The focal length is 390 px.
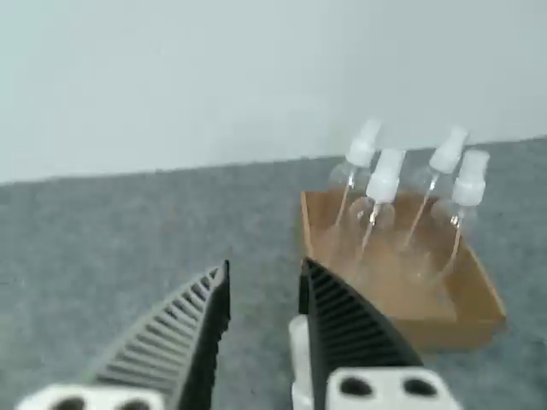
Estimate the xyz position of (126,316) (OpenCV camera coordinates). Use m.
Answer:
(-0.140, 0.106, 0.374)

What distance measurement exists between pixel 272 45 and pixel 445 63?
0.264m

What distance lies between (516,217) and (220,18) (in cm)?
46.8

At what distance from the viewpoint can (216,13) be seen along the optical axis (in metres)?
0.468

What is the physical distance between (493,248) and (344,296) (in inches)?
17.87

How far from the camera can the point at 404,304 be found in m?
0.417

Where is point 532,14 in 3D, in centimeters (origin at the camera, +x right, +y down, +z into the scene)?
(37.0, -27.4, 54.5)

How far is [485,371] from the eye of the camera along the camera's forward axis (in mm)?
353

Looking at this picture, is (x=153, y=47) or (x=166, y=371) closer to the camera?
(x=166, y=371)

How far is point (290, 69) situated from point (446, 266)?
325mm

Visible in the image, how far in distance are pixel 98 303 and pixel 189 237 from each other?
12.6 centimetres

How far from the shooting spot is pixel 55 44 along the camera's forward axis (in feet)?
1.481

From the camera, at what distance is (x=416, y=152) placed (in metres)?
0.662

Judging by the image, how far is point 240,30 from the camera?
19.16 inches

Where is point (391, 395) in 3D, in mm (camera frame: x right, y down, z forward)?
(21, 34, 69)

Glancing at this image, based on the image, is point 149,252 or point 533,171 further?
point 533,171

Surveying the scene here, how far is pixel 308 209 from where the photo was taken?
49.1 cm

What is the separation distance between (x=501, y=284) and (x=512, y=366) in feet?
0.342

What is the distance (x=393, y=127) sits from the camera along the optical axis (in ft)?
2.090

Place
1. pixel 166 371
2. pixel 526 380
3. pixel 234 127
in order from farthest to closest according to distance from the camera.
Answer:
pixel 234 127 → pixel 526 380 → pixel 166 371

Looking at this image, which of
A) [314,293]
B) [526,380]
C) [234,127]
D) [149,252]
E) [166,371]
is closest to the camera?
[166,371]

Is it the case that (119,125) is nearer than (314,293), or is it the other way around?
(314,293)

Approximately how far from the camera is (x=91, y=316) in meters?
0.371
